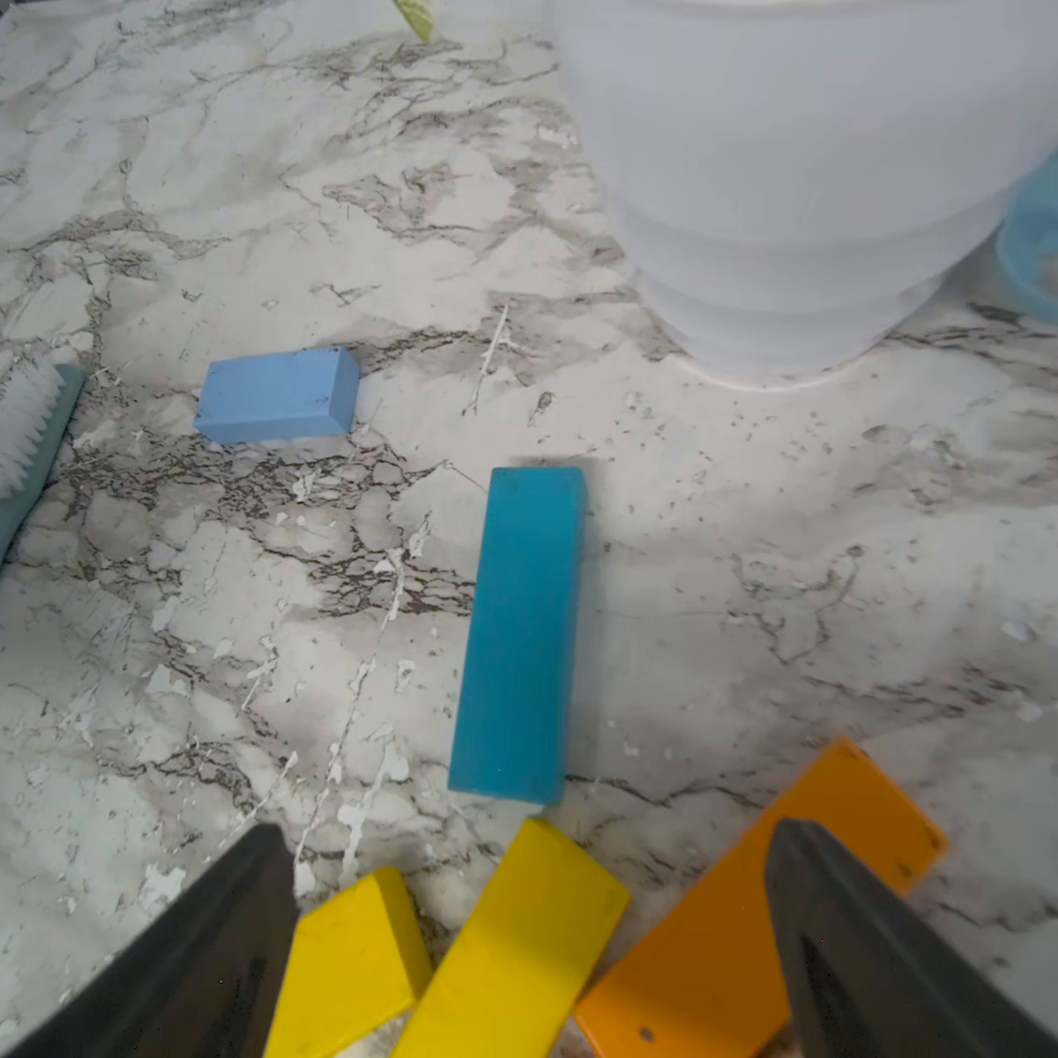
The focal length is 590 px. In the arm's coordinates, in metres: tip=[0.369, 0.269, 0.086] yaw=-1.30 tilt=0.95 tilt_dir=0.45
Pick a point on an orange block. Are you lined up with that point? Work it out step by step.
Orange block: at (692, 997)
Going straight down, the gripper lands at: (578, 857)
Gap right in the picture ≈ 0.024 m
Gap up in the picture ≈ -0.025 m
Picture right, in the arm's axes = (cos(yaw), sin(yaw)) = (cos(-1.30), sin(-1.30)) = (0.267, -0.964)
Picture up, in the arm's axes = (-sin(yaw), cos(yaw)) = (0.964, 0.267)
Move = gap right * picture right + gap up * picture up = 0.024 * (0.267, -0.964) + (-0.025) * (0.964, 0.267) = (-0.018, -0.030) m
Target = tip + move = (0.369, 0.269) + (-0.018, -0.030) = (0.351, 0.239) m
Length of the move = sqrt((-0.018)^2 + (-0.030)^2) = 0.035 m
Lined up (within 0.02 m)? 0.035 >= 0.02, so no
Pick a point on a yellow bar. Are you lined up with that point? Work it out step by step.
Yellow bar: at (516, 967)
Going straight down, the gripper lands at: (578, 857)
Gap right in the picture ≈ -0.017 m
Gap up in the picture ≈ -0.022 m
Picture right, in the arm's axes = (cos(yaw), sin(yaw)) = (cos(-1.30), sin(-1.30)) = (0.267, -0.964)
Picture up, in the arm's axes = (-sin(yaw), cos(yaw)) = (0.964, 0.267)
Move = gap right * picture right + gap up * picture up = -0.017 * (0.267, -0.964) + (-0.022) * (0.964, 0.267) = (-0.026, 0.011) m
Target = tip + move = (0.369, 0.269) + (-0.026, 0.011) = (0.343, 0.280) m
Length of the move = sqrt((-0.026)^2 + 0.011^2) = 0.028 m
Lined up (within 0.02 m)? 0.028 >= 0.02, so no
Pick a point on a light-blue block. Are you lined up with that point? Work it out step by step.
Light-blue block: at (280, 394)
Going straight down, the gripper lands at: (578, 857)
Gap right in the picture ≈ -0.105 m
Gap up in the picture ≈ 0.143 m
Picture right, in the arm's axes = (cos(yaw), sin(yaw)) = (cos(-1.30), sin(-1.30)) = (0.267, -0.964)
Picture up, in the arm's axes = (-sin(yaw), cos(yaw)) = (0.964, 0.267)
Move = gap right * picture right + gap up * picture up = -0.105 * (0.267, -0.964) + 0.143 * (0.964, 0.267) = (0.110, 0.139) m
Target = tip + move = (0.369, 0.269) + (0.110, 0.139) = (0.479, 0.408) m
Length of the move = sqrt(0.110^2 + 0.139^2) = 0.177 m
Lined up (within 0.02 m)? 0.177 >= 0.02, so no
